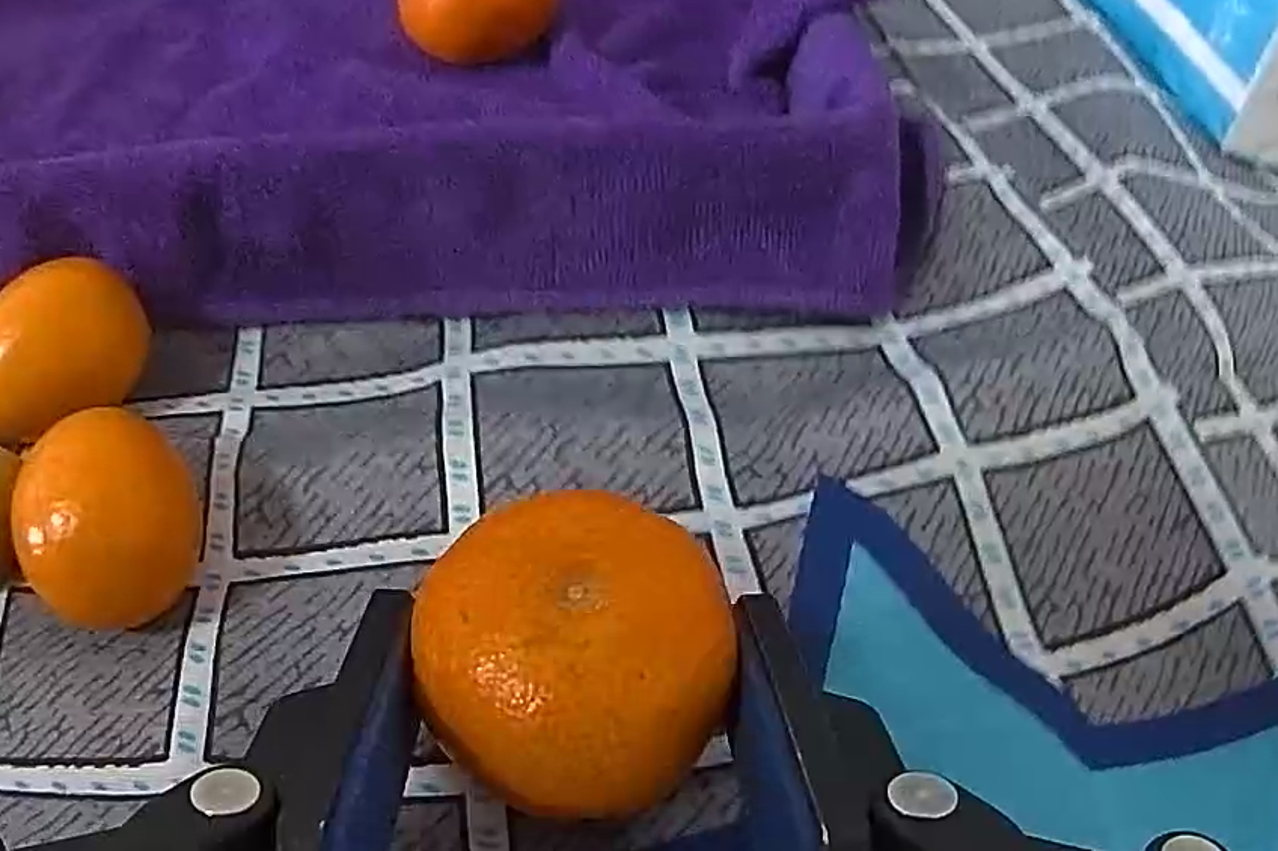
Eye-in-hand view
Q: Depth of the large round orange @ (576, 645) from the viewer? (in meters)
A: 0.096
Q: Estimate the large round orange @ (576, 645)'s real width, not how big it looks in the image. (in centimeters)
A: 3.7
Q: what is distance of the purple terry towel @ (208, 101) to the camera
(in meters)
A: 0.229
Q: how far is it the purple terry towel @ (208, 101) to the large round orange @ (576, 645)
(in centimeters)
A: 19.5
